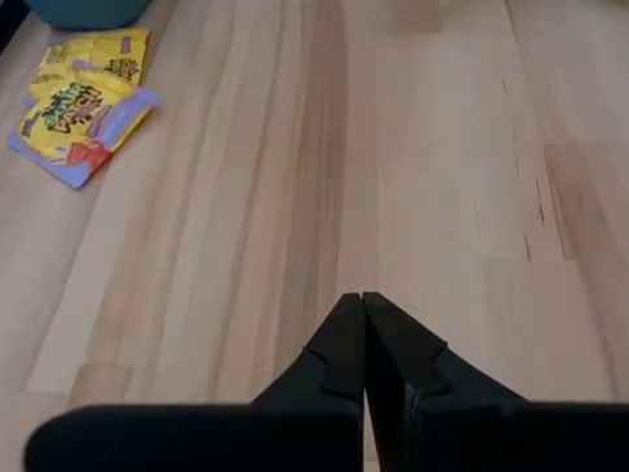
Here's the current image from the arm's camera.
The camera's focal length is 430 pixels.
[request] Depth estimate for pixel 133,51, please. Answer in inches. Just the number.
[reply] 12.1
[request] How far away does pixel 117,121 sit from the point where this was shot, in inches? Just the number.
[reply] 10.5
[request] I'd like the distance from the camera to pixel 292,92. Answer in inches. Just the number.
[reply] 11.0
